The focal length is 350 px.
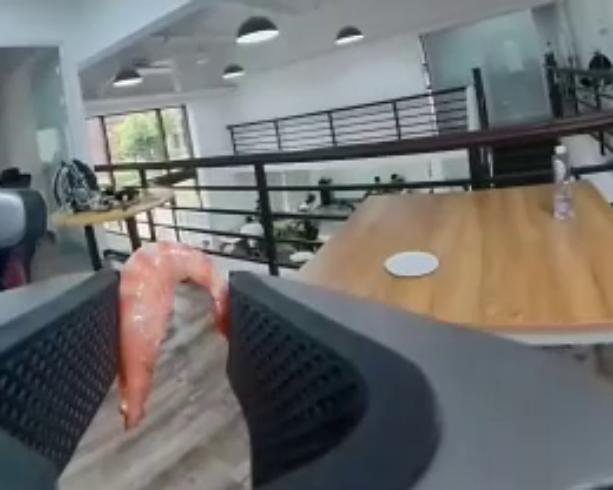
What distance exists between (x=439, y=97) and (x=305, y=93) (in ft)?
8.401

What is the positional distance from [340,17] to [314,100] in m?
1.721

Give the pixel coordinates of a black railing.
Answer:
[366,175]

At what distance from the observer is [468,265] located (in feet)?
3.516

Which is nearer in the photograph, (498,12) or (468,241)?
(468,241)

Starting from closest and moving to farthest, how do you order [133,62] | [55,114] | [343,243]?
[343,243], [55,114], [133,62]

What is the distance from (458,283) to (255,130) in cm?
747.9

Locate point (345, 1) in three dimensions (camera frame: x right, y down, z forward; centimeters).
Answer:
(98.6, -416.9, 557.8)

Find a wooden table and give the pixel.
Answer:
(529, 272)

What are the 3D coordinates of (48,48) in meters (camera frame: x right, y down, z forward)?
(-2.260, -1.656, 2.257)

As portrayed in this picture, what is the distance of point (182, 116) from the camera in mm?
7282

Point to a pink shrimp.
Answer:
(137, 338)

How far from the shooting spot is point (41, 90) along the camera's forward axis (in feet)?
8.642

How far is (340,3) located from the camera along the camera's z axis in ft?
18.451

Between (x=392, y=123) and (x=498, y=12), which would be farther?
(x=392, y=123)

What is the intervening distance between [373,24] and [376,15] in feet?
0.569

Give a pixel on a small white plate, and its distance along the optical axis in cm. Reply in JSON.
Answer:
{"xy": [413, 267], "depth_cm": 111.8}

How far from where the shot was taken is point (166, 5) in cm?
187.7

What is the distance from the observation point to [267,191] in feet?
7.301

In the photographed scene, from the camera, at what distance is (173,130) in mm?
7160

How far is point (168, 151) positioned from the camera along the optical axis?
7154mm
